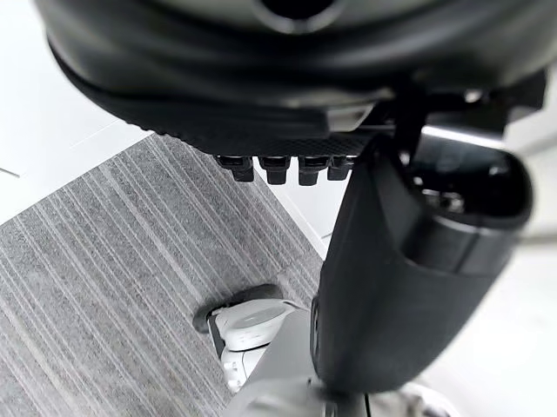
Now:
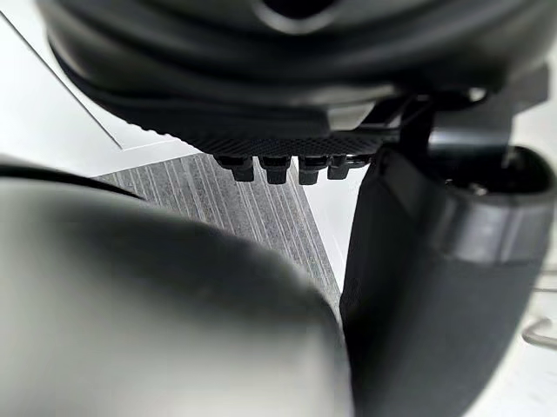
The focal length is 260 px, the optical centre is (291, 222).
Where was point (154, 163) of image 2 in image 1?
[63, 186]
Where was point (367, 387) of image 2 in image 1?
on the gripper
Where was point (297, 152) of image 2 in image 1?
on the gripper
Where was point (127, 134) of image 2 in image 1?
[3, 163]
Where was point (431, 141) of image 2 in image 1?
moved
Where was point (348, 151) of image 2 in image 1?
on the gripper
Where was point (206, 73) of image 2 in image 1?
on the gripper
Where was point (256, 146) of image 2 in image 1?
on the gripper
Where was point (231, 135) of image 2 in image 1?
on the gripper
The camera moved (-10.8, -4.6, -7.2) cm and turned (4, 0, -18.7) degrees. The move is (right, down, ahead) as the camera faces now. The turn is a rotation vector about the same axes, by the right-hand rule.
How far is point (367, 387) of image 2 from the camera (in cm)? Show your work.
In image 1: it moves with the camera, so can't triangulate
Depth ≈ 6.1 cm
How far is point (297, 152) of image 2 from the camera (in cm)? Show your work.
In image 1: it moves with the camera, so can't triangulate
Depth ≈ 7.7 cm
